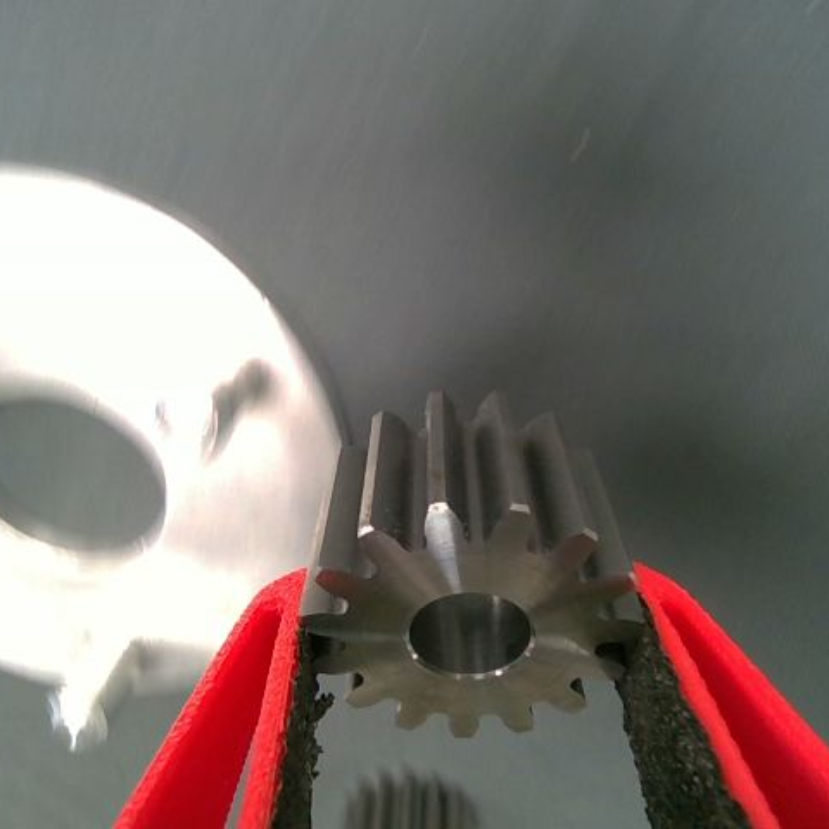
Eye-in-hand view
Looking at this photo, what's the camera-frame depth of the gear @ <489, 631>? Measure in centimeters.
approx. 8.7 cm

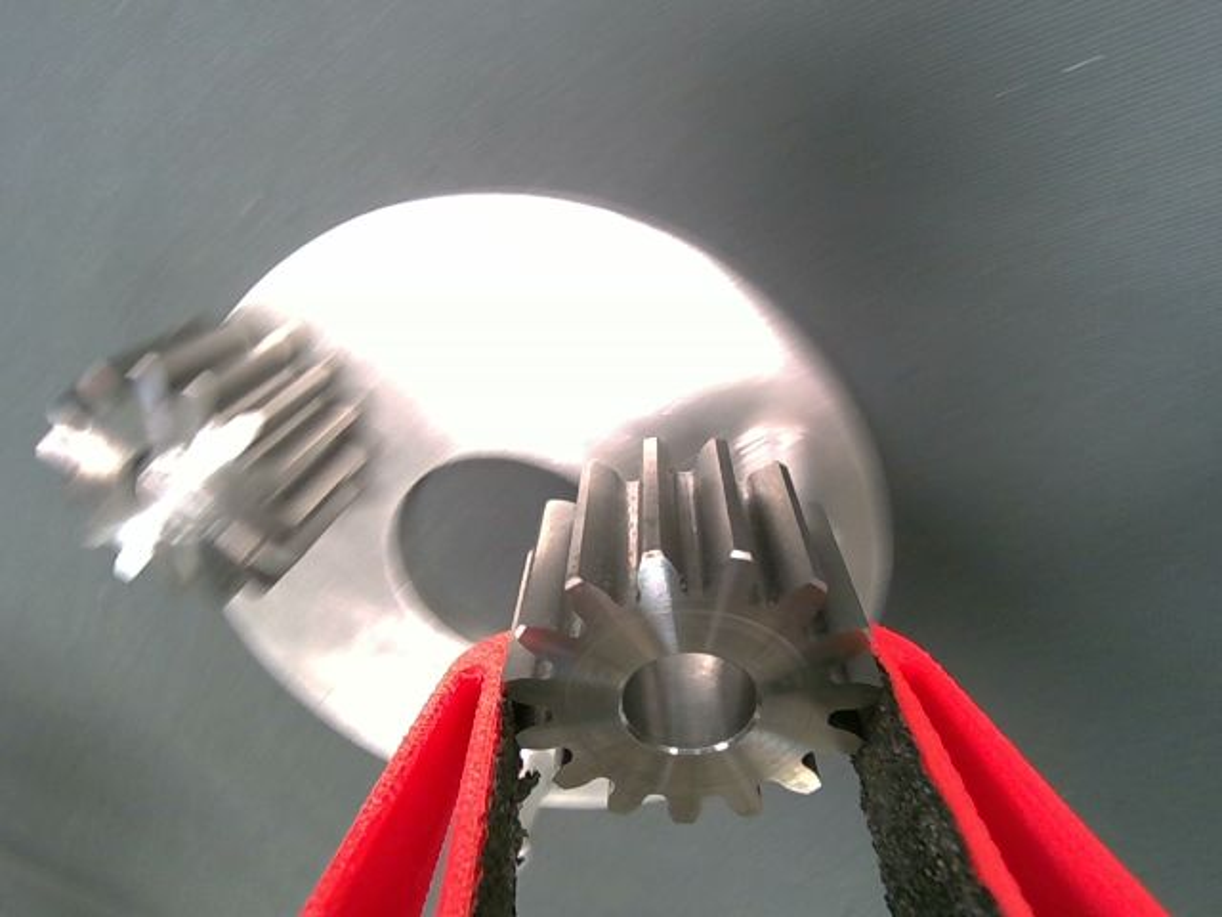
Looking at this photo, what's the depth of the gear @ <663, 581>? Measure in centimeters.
approx. 7.6 cm

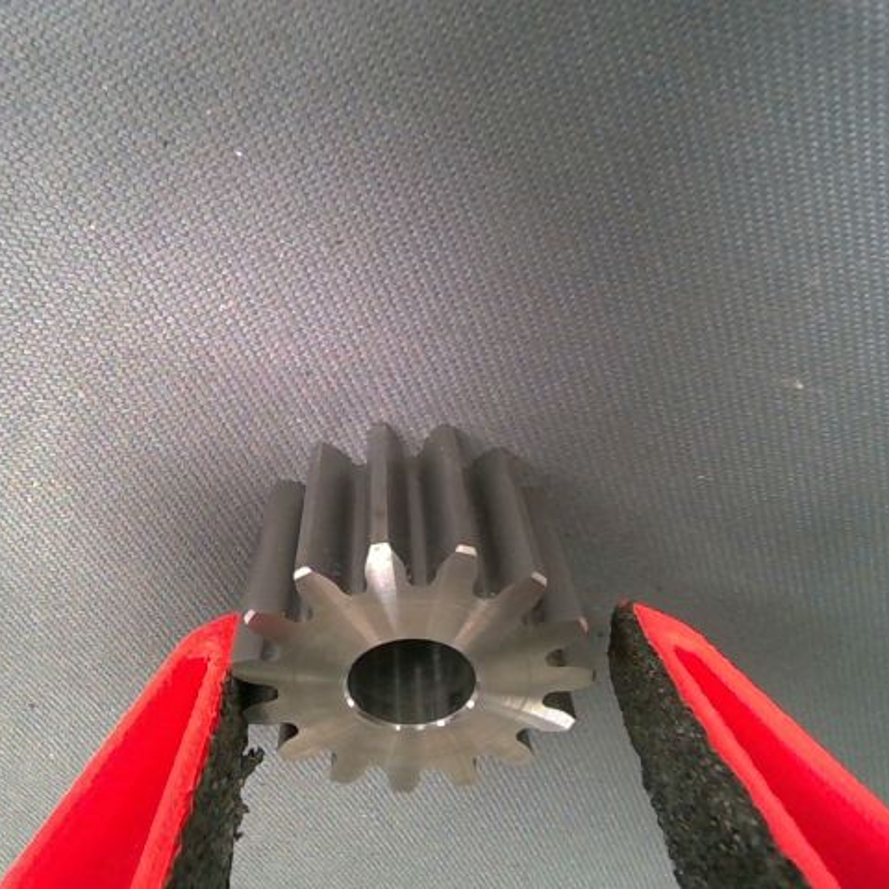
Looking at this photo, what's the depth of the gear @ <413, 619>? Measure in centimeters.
approx. 7.7 cm

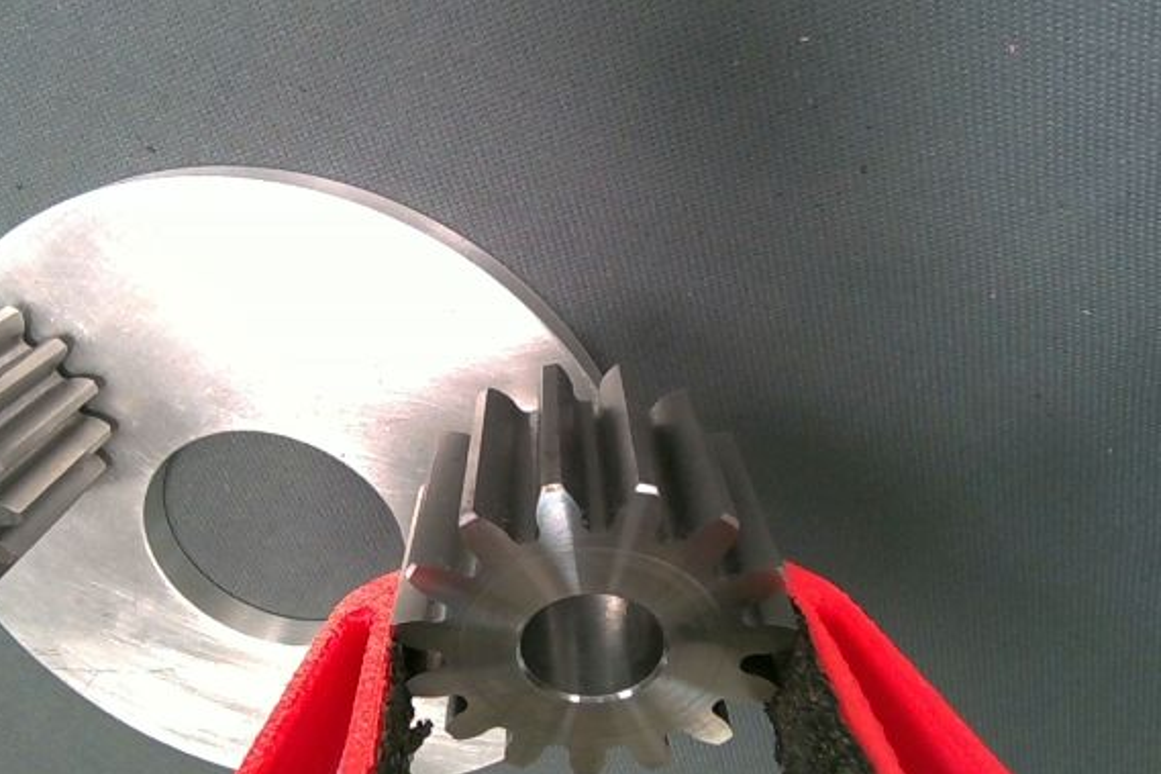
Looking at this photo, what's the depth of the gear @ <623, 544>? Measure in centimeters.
approx. 7.5 cm

